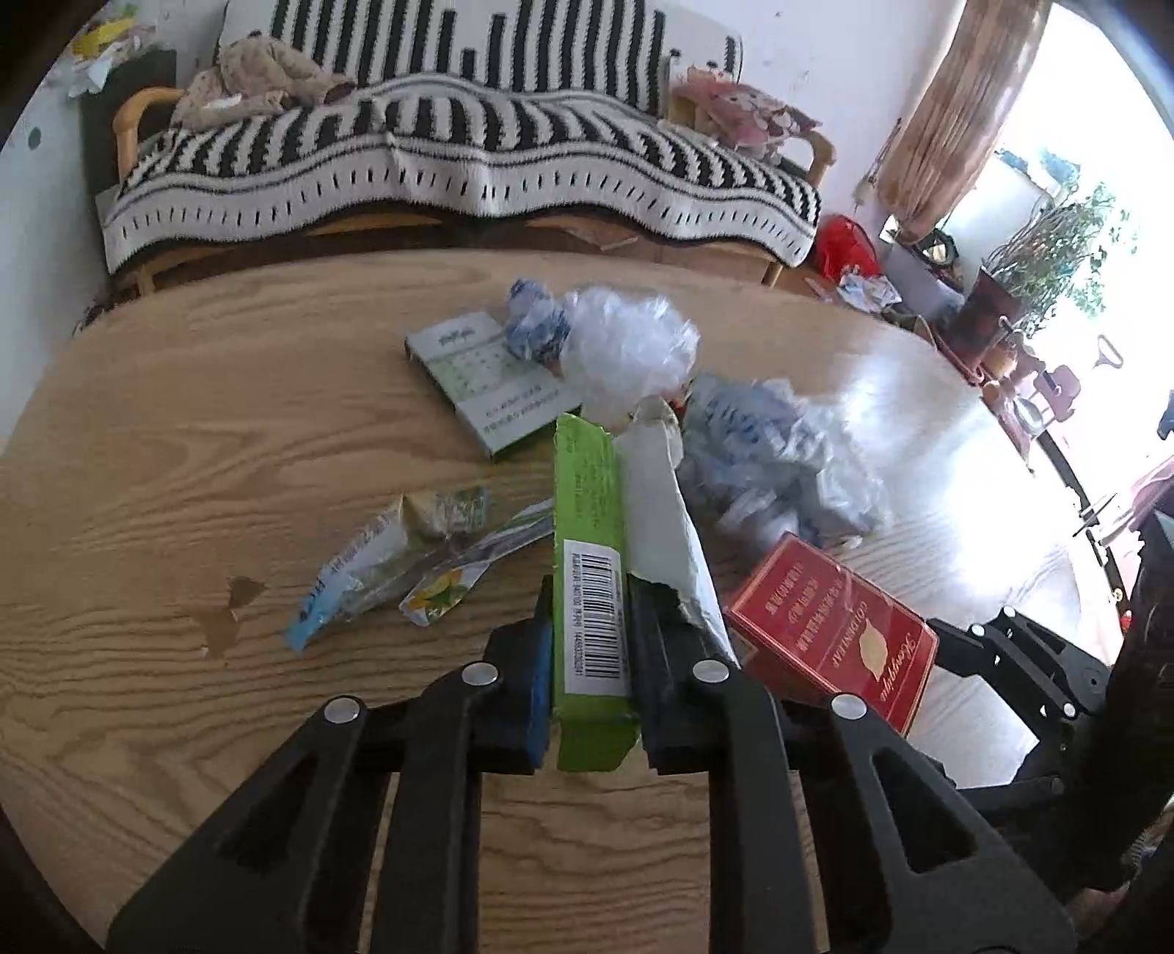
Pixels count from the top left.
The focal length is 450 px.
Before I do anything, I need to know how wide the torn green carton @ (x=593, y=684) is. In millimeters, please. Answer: about 17 mm
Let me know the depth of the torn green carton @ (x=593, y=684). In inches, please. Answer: about 3.5 in
